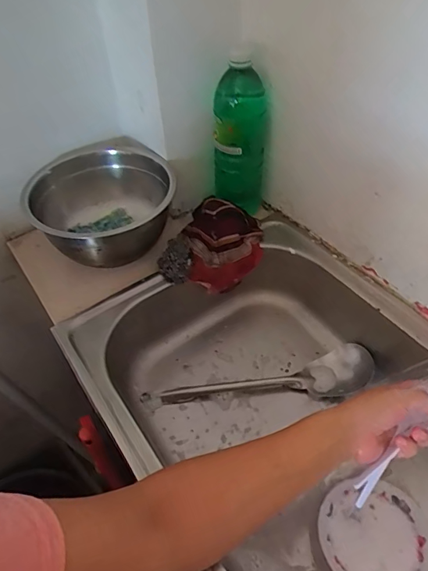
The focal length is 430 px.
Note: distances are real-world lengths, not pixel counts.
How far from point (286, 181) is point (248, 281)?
0.567 ft

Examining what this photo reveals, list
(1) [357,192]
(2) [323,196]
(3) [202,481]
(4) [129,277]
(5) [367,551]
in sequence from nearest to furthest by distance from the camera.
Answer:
(3) [202,481], (5) [367,551], (1) [357,192], (2) [323,196], (4) [129,277]

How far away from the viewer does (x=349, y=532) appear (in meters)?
0.494

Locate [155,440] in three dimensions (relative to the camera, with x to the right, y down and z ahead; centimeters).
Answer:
(-8.2, 21.8, 60.8)

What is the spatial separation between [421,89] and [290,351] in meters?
0.400

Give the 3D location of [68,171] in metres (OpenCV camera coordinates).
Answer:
(-0.240, -0.188, 0.715)

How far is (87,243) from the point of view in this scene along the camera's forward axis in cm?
57.6

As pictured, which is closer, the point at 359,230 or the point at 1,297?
the point at 359,230

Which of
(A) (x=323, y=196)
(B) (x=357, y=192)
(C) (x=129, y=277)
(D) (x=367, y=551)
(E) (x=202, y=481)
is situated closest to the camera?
(E) (x=202, y=481)

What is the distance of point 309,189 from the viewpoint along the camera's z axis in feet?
2.169

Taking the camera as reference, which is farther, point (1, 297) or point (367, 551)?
point (1, 297)

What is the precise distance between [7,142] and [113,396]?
0.681 meters

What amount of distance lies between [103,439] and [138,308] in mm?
518

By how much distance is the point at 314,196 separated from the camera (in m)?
0.654

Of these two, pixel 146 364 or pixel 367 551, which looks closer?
pixel 367 551

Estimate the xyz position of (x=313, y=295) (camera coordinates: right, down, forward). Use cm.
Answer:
(16.1, 1.6, 69.7)

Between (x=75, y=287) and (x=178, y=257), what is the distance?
0.241 m

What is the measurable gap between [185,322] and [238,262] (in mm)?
132

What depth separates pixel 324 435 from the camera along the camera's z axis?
431 mm

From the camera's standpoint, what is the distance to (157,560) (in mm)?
350

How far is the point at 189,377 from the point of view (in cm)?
67.9

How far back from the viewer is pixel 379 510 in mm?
508

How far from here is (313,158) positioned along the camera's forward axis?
0.636 metres
